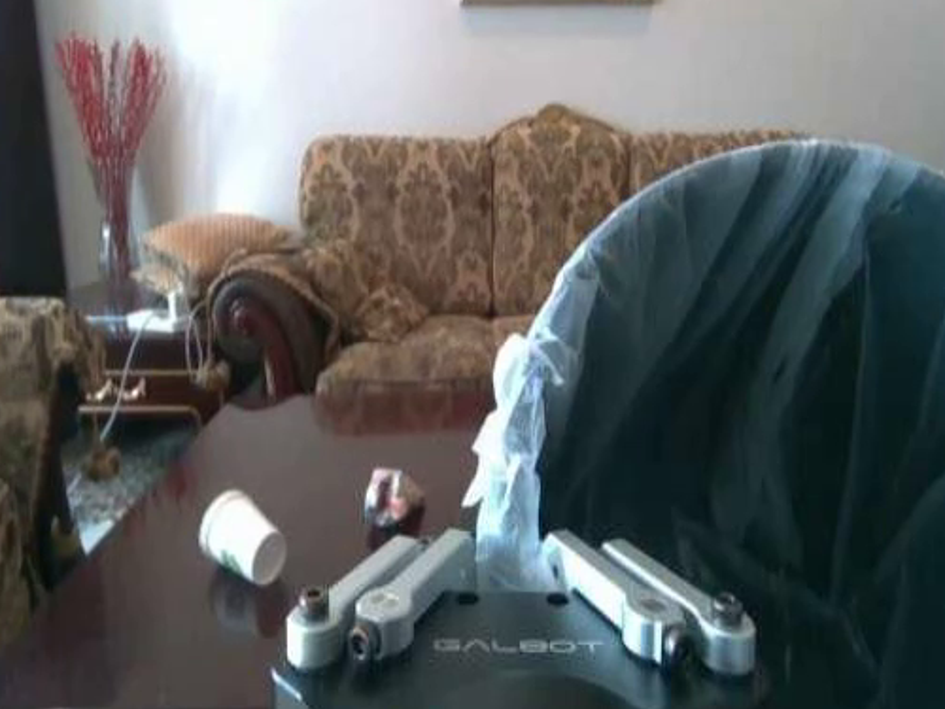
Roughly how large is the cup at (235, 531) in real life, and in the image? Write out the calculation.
True size ≈ 11.6 cm
Edges: (206, 510), (282, 566)
Size in the image = √((282 − 206)² + (566 − 510)²) = 94 px
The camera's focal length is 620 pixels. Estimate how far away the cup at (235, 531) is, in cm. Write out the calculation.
Distance from the camera = focal length × true size / size in the image = 620 × 11.6 / 94 = 76.5 cm
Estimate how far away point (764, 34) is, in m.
2.556
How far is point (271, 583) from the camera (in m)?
0.797
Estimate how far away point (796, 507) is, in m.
0.254
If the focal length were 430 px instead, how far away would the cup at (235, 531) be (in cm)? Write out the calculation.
Distance from the camera = focal length × true size / size in the image = 430 × 11.6 / 94 = 53.1 cm
